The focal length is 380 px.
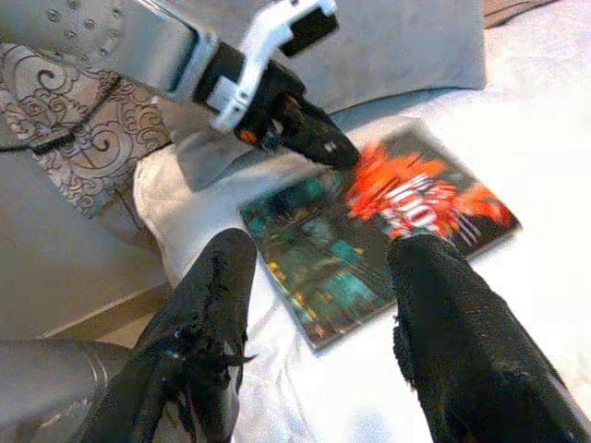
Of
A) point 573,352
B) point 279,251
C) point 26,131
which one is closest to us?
point 573,352

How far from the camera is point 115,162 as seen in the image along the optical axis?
47.1 cm

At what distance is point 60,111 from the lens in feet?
1.347

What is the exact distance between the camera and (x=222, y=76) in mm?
255

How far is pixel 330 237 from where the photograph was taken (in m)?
0.327

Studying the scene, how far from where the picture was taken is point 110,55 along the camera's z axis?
224mm

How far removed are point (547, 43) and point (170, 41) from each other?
532 mm

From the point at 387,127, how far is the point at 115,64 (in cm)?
28.8

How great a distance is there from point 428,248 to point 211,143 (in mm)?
332

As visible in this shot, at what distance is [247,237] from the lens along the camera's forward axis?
0.340 ft

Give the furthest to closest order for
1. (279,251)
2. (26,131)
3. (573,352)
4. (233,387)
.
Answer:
(26,131) → (279,251) → (573,352) → (233,387)

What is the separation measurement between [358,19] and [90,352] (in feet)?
1.370

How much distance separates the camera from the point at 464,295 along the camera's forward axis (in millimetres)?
69

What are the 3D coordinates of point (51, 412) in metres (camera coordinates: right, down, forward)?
(-0.193, 0.152, 0.299)

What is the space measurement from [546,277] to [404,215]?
117mm

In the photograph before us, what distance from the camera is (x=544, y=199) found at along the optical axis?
338mm

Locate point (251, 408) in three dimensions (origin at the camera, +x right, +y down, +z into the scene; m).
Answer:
(-0.032, 0.140, 0.278)

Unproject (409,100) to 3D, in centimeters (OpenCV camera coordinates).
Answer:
(13.9, -14.5, 45.2)

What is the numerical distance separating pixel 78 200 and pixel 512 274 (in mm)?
491

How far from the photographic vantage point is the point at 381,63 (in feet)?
1.319

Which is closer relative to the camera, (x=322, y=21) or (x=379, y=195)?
(x=322, y=21)

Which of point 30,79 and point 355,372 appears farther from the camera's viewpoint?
point 30,79

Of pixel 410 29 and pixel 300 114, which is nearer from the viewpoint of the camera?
pixel 300 114
